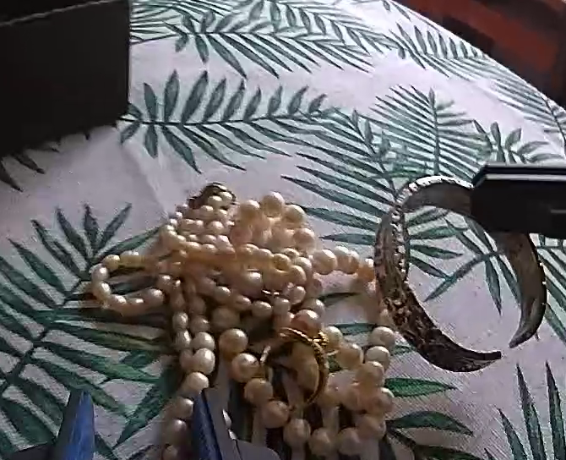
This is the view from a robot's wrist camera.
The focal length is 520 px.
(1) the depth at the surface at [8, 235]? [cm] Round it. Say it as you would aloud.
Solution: fifteen centimetres
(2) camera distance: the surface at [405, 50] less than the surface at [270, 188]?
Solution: no
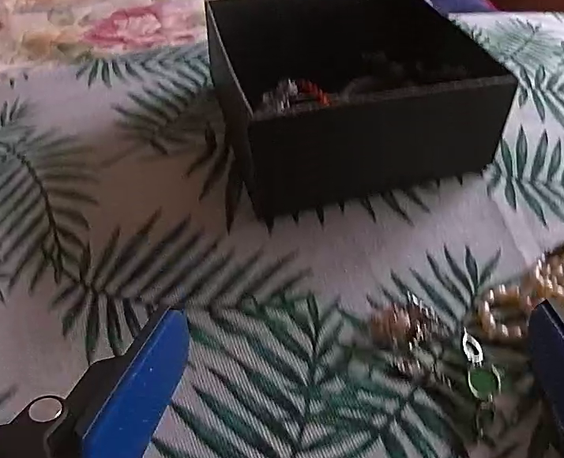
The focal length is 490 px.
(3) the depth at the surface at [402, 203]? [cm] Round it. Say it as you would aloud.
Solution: twenty-two centimetres
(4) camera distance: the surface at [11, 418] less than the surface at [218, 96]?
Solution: yes
